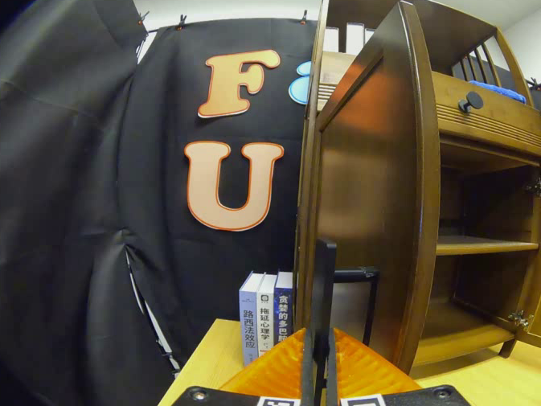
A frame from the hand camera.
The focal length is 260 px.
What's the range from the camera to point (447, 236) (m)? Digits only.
0.608

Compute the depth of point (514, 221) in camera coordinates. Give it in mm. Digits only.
424

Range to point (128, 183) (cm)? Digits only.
75.8

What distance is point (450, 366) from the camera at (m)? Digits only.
0.391

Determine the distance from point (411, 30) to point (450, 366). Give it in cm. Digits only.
73.7

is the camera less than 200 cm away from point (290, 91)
yes

